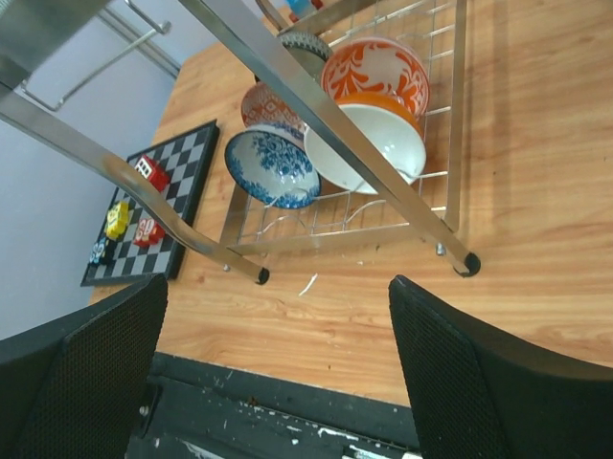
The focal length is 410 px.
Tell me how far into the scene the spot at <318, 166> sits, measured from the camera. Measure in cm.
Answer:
43.0 cm.
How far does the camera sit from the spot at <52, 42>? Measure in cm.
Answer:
22.3 cm.
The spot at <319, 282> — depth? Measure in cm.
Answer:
48.4 cm.
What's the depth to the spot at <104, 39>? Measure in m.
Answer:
0.938 m.
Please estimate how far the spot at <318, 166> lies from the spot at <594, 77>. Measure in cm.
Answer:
27.0 cm.
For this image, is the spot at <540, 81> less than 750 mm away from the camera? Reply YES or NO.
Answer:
YES.
